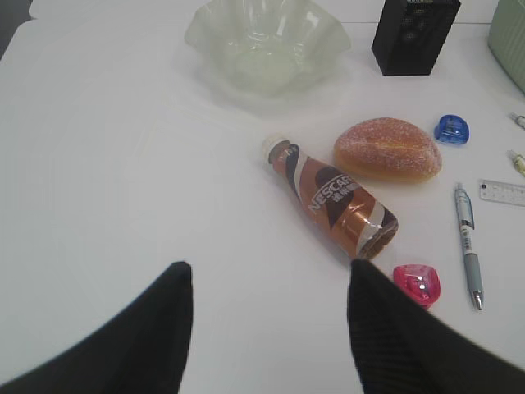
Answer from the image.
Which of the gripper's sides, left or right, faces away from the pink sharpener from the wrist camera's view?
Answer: left
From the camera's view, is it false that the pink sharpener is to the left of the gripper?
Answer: yes
